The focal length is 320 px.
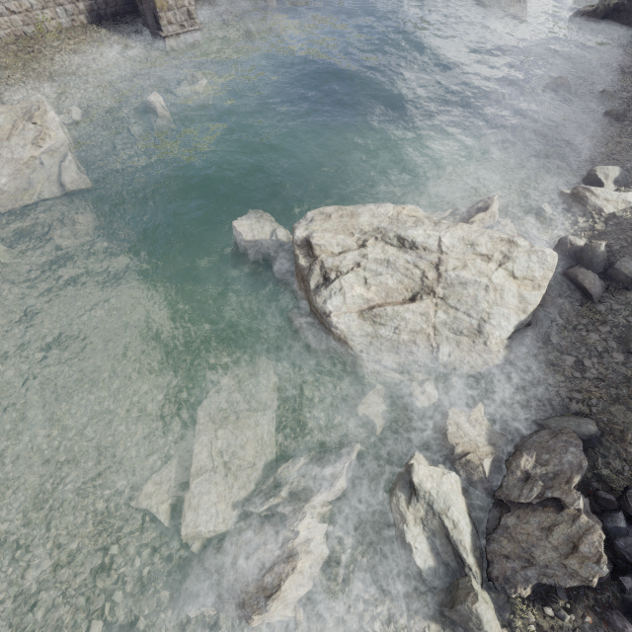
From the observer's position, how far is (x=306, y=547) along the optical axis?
6406 millimetres

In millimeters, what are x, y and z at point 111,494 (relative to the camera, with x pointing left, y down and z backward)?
(5101, 4438, -7867)

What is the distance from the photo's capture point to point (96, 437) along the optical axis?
8.52 m

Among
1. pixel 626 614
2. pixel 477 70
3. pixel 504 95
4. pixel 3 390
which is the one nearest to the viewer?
pixel 626 614

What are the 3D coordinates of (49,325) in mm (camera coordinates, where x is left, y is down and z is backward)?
(8369, 295, -9938)

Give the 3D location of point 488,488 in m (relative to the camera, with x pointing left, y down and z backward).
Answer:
(-3.70, 3.70, -6.79)

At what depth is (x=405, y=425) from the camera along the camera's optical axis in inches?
324

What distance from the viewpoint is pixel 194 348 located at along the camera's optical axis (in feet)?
32.7

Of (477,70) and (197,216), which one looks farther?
(477,70)

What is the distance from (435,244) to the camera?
792 cm

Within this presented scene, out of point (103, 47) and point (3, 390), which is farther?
point (103, 47)

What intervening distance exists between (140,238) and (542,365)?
13.6 meters

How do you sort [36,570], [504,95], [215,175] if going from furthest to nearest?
1. [504,95]
2. [215,175]
3. [36,570]

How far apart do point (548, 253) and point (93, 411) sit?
13023 millimetres

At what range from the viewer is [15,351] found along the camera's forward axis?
9469mm

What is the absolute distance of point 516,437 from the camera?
7473mm

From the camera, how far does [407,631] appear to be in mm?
5883

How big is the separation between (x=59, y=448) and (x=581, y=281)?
15.0 metres

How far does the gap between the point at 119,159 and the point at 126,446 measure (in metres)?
11.5

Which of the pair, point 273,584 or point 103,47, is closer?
point 273,584

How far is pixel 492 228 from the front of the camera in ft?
36.0

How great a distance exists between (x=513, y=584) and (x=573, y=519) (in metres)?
1.57

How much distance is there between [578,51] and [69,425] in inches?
1178
